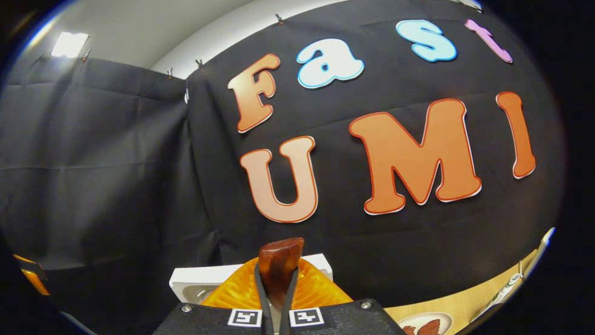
pixel (354, 292) depth (from camera): 54.8 cm
estimated depth of pixel (112, 137): 52.2 cm
d(pixel (354, 292), pixel (397, 152)): 55.7 cm
pixel (238, 170) compared to pixel (373, 183), nearer: Pixel (373, 183)
